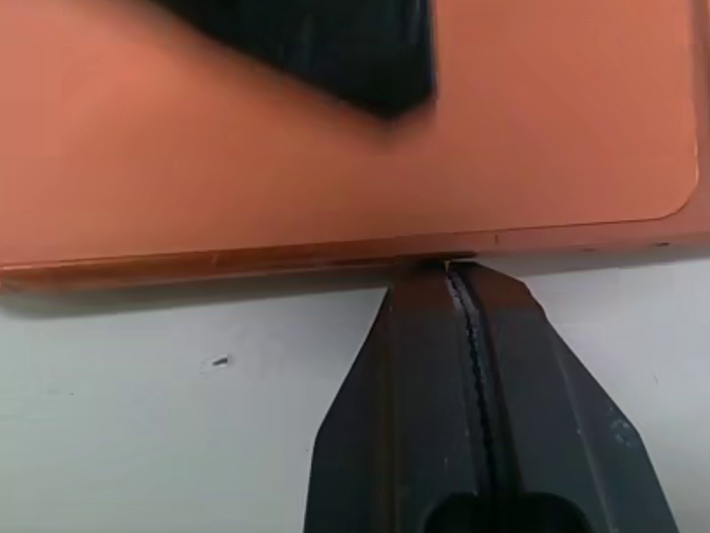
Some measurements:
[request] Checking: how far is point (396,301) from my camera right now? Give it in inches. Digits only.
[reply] 3.0
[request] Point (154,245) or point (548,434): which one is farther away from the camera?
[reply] point (154,245)
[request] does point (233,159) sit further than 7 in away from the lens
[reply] No.
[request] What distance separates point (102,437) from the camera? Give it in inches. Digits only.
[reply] 3.8
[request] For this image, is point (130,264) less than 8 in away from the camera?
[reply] Yes.
